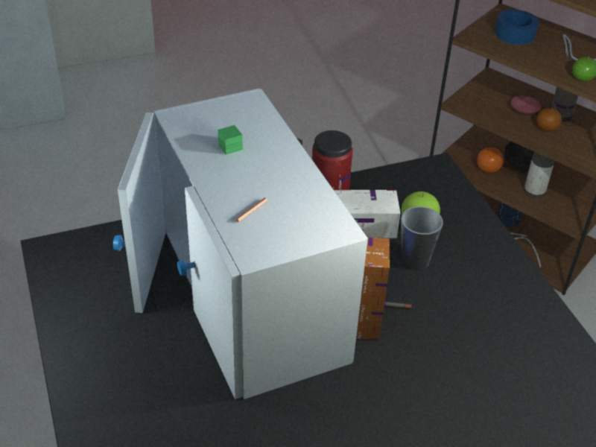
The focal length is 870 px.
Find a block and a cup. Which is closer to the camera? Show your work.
Block: at (230, 139), depth ≈ 145.6 cm
Cup: at (417, 243), depth ≈ 164.1 cm
Comparison: 145.6 < 164.1
Answer: block
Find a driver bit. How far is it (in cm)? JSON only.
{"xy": [251, 209], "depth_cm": 136.0}
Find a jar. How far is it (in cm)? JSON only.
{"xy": [334, 158], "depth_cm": 175.6}
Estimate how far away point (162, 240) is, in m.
1.730
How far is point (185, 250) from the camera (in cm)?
171.5
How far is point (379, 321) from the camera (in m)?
1.534
